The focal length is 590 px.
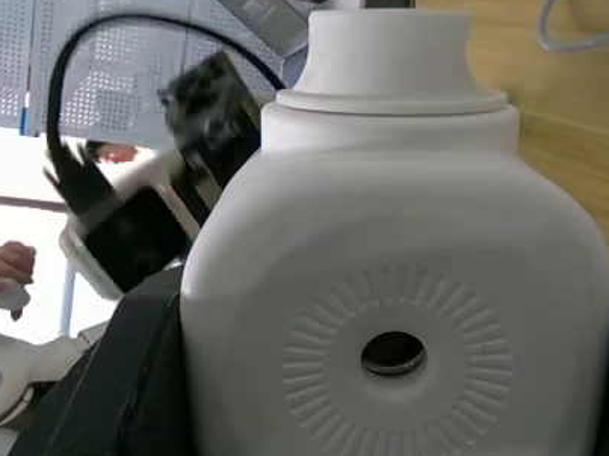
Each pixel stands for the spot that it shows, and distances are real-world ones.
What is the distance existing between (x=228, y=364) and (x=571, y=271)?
0.145 ft

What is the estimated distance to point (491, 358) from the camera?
0.245 feet

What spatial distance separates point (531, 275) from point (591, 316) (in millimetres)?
10

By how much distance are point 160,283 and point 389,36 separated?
0.152ft

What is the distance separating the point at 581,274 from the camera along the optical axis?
0.071 meters

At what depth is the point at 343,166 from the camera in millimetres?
72

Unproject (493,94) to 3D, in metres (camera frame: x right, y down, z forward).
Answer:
(0.026, -0.018, 0.080)

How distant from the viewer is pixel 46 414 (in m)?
0.064

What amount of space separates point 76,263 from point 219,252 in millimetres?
185

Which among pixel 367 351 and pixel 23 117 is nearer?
pixel 367 351

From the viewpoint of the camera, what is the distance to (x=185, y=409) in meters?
0.080

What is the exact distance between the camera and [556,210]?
71 millimetres

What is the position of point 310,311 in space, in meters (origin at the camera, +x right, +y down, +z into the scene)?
(0.001, 0.010, 0.074)

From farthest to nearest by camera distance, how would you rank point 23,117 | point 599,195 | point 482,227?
point 23,117 → point 599,195 → point 482,227

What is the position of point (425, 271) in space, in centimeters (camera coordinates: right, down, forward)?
(1.5, 0.5, 7.2)

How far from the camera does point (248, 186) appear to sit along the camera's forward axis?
0.075 metres

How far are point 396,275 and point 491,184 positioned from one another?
0.016 m

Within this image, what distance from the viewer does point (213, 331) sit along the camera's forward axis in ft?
0.245

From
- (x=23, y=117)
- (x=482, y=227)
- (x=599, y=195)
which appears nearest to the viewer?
(x=482, y=227)

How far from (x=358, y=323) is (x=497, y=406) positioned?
22 mm

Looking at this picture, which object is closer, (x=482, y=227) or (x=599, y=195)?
(x=482, y=227)

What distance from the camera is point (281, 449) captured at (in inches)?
3.17
